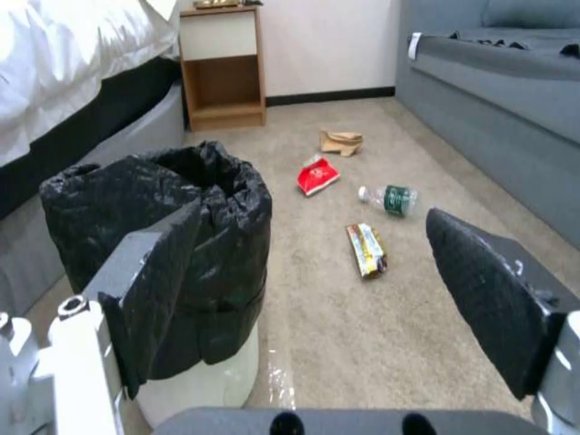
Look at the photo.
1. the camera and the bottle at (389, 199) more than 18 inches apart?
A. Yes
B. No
A.
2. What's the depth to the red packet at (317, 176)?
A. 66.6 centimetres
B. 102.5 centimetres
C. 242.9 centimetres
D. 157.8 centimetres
B.
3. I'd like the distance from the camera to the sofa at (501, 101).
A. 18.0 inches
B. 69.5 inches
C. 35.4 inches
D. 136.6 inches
C.
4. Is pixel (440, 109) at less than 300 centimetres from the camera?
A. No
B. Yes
B.
